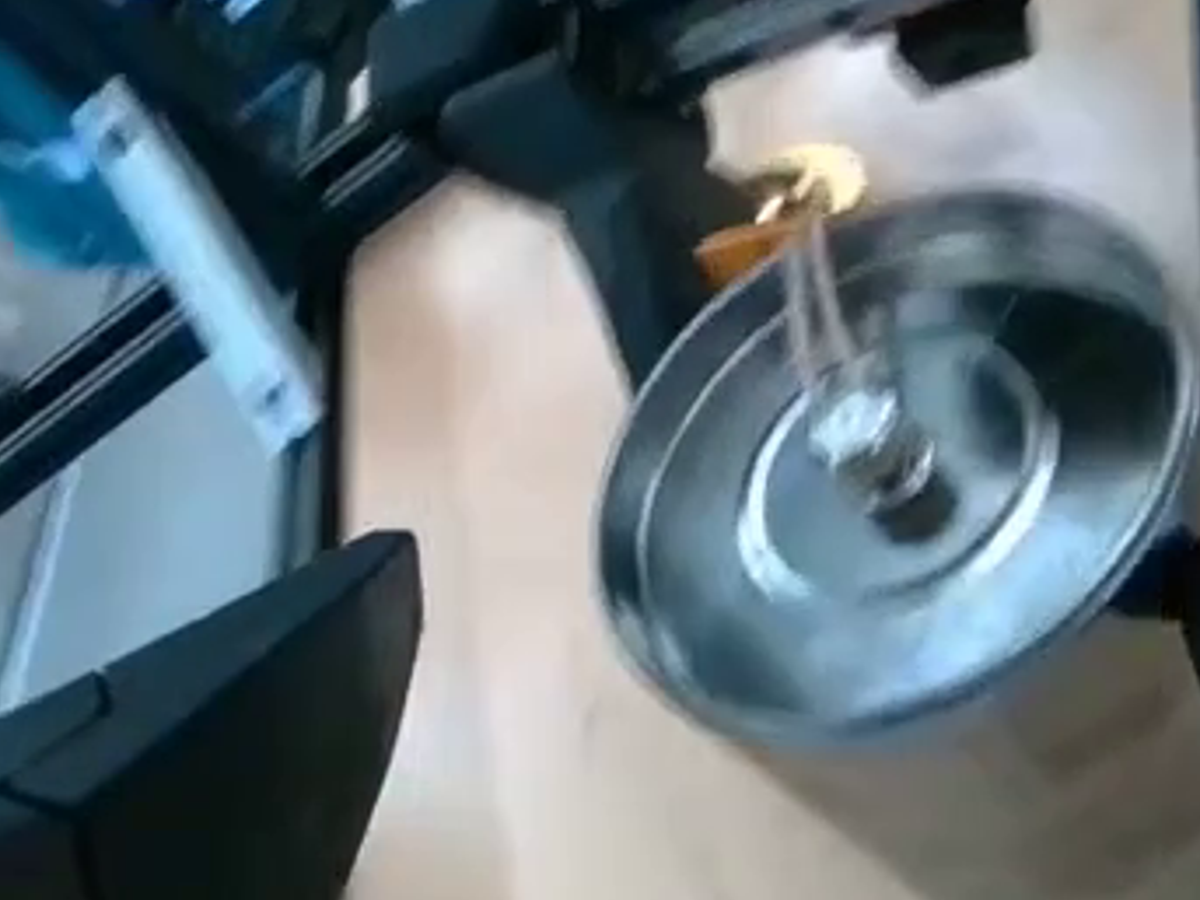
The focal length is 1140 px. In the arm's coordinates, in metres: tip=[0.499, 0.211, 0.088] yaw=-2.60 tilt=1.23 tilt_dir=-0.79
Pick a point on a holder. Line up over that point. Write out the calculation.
Holder: at (907, 555)
Where the gripper would land: (868, 632)
Offset right in the picture ≈ 0.005 m
Offset up in the picture ≈ 0.009 m
Picture right, in the arm's axes = (cos(yaw), sin(yaw)) = (cos(-2.60), sin(-2.60)) = (-0.857, -0.516)
Picture up, in the arm's axes = (-sin(yaw), cos(yaw)) = (0.516, -0.857)
Move = offset right · picture right + offset up · picture up = 0.005 · (-0.857, -0.516) + 0.009 · (0.516, -0.857) = (0.000, -0.010) m
Goal = tip + move = (0.499, 0.211) + (0.000, -0.010) = (0.499, 0.201) m
Length of the move = √(0.000² + (-0.010)²) = 0.010 m
Lined up before moving (within 0.02 m)? 0.010 < 0.02, so yes
